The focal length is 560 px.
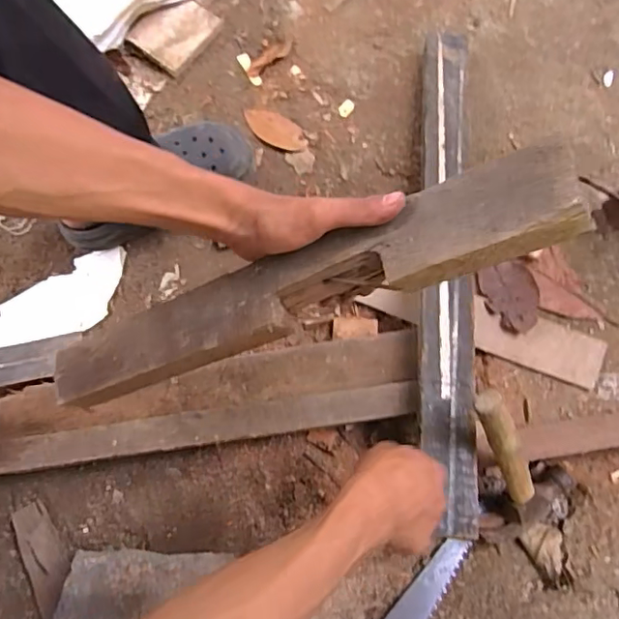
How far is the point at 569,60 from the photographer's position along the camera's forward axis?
82.2cm

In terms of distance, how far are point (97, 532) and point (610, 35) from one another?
0.98 m

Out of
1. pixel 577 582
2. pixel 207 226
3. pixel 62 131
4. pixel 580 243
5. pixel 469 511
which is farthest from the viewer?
pixel 580 243

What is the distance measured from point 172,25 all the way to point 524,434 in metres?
0.75

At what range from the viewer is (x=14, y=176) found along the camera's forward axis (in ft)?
1.07

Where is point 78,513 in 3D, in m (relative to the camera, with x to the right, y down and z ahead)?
(-0.286, 0.252, 0.675)

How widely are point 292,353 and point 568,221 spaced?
39.7 cm

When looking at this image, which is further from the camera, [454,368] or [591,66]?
[591,66]

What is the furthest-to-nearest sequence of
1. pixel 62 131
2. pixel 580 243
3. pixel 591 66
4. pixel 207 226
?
pixel 591 66 → pixel 580 243 → pixel 207 226 → pixel 62 131

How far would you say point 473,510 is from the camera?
1.858 ft

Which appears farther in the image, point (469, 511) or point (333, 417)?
point (333, 417)

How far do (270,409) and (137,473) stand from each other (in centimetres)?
19.2

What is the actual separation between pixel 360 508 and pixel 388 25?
28.38 inches

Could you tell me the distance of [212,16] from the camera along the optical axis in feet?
2.76

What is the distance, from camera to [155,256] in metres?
0.77

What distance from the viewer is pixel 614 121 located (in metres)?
0.80

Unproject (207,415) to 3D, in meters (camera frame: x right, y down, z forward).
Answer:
(-0.121, 0.125, 0.652)

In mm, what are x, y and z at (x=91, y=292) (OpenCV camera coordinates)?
(-311, -24, 782)

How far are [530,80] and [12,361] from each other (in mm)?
807

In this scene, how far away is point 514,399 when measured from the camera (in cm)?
69.2

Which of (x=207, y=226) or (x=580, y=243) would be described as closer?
(x=207, y=226)

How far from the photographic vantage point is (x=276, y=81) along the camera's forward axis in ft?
2.72

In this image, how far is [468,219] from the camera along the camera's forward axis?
36.7 centimetres
